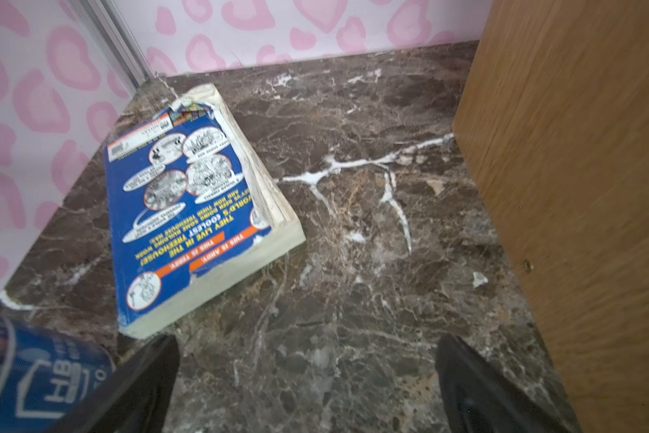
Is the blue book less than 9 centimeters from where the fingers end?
no
